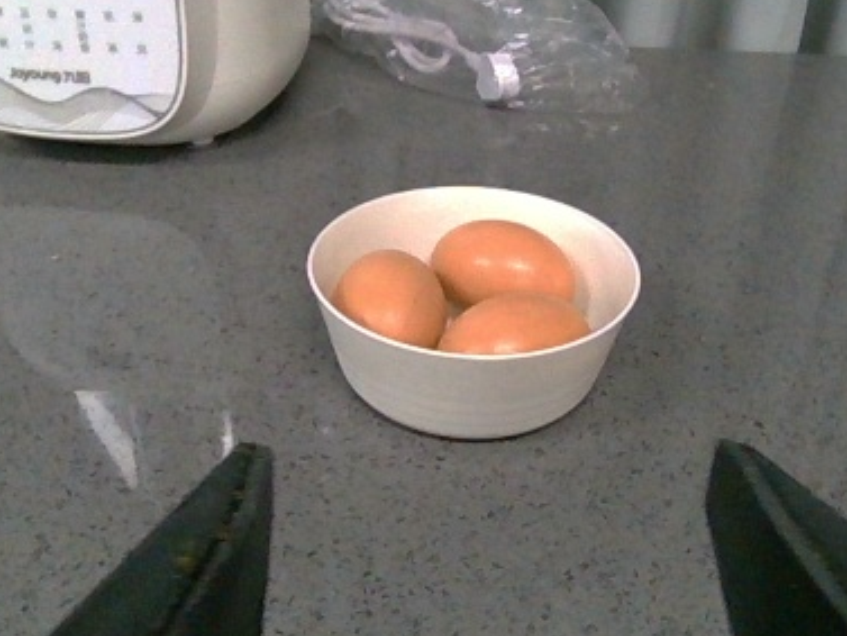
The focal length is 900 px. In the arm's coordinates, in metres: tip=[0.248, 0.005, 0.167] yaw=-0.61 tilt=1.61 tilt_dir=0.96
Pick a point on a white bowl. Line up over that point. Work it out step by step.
White bowl: at (475, 392)
Where the gripper would land: below the picture
Offset right in the picture ≈ 0.013 m
Offset up in the picture ≈ 0.157 m
Picture right, in the arm's axes = (cos(yaw), sin(yaw)) = (cos(-0.61), sin(-0.61)) = (0.820, -0.573)
Picture up, in the arm's axes = (-sin(yaw), cos(yaw)) = (0.573, 0.820)
Move = offset right · picture right + offset up · picture up = 0.013 · (0.820, -0.573) + 0.157 · (0.573, 0.820) = (0.101, 0.121) m
Target = tip + move = (0.248, 0.005) + (0.101, 0.121) = (0.349, 0.126) m
Distance to move = √(0.101² + 0.121²) = 0.158 m
Lined up before moving (within 0.02 m)? 0.158 ≥ 0.02, so no
